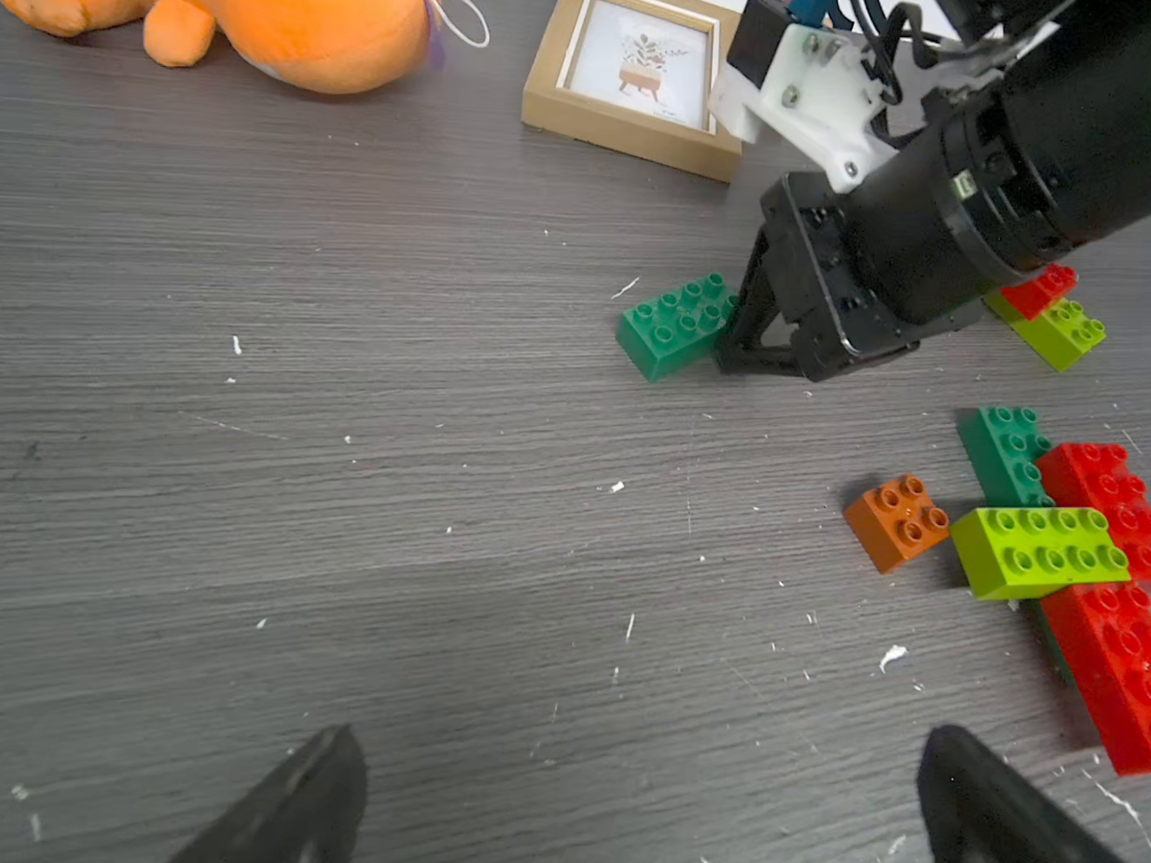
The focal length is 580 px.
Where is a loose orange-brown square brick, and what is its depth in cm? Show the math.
Position in the image: (897, 522)
Edges: (860, 543), (932, 500)
Apparent span = sqrt((932 - 860)**2 + (543 - 500)**2) = 84 px
Physical span ~ 3.8 cm
Distance = focal length * physical span / apparent span = 580 * 3.8 / 84 = 26.2 cm
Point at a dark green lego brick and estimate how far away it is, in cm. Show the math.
Position in the image: (675, 325)
Edges: (665, 294), (698, 360)
Apparent span = sqrt((698 - 665)**2 + (360 - 294)**2) = 74 px
Physical span ~ 3.6 cm
Distance = focal length * physical span / apparent span = 580 * 3.6 / 74 = 28.2 cm
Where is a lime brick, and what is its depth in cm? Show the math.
Position in the image: (1040, 552)
Edges: (957, 555), (1119, 549)
Apparent span = sqrt((1119 - 957)**2 + (555 - 549)**2) = 162 px
Physical span ~ 6.7 cm
Distance = focal length * physical span / apparent span = 580 * 6.7 / 162 = 24.0 cm
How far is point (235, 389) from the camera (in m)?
0.243
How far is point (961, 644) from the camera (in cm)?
25.5
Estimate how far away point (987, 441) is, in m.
0.302
